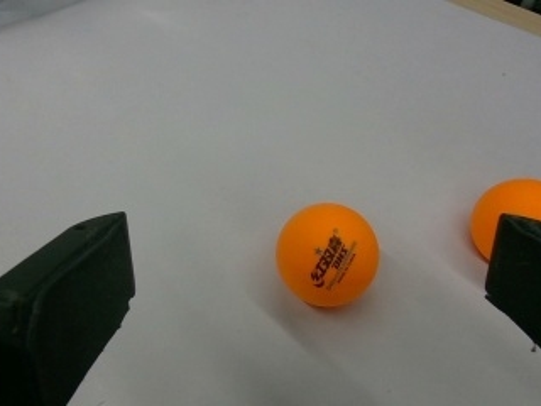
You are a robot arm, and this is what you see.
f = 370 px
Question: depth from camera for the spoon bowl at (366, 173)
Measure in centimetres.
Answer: I can't answer that: there isn't a spoon bowl in the photo.

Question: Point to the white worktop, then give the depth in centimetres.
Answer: (259, 109), 21.8 cm

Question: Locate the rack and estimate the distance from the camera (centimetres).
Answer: I can't spot any rack.

